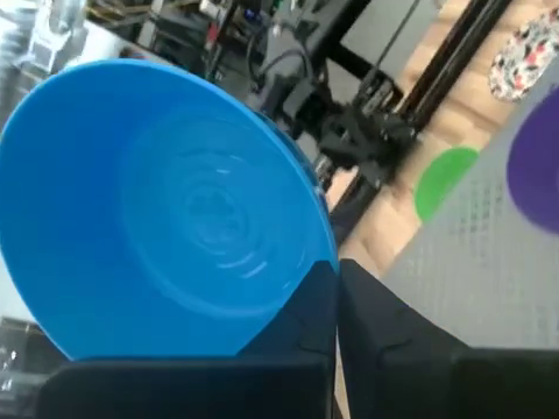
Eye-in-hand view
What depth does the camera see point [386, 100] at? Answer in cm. about 49.0 cm
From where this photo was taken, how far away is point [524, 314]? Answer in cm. about 25.7 cm
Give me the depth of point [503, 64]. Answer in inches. about 19.3 in
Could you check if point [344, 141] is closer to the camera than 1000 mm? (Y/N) Y
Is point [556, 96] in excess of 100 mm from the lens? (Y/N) Y
